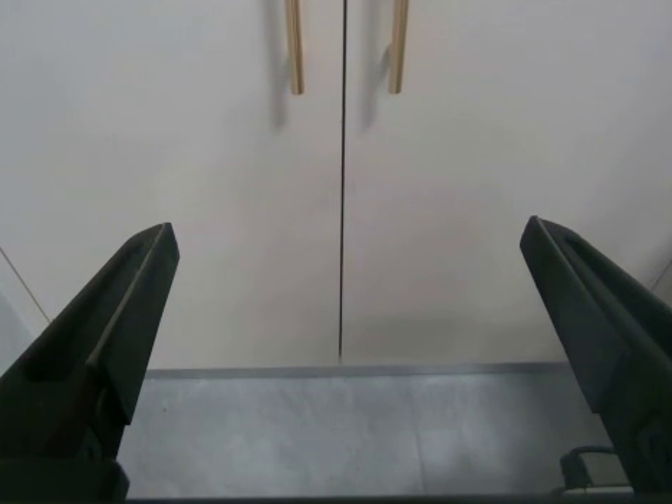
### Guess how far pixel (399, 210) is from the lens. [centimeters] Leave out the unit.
48.7

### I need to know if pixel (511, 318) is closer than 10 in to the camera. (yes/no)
No

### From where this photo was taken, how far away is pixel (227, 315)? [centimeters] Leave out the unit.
59.8

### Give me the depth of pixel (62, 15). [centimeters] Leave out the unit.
34.5

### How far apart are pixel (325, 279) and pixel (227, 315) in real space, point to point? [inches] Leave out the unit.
5.6

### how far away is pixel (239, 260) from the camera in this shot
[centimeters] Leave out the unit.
52.9

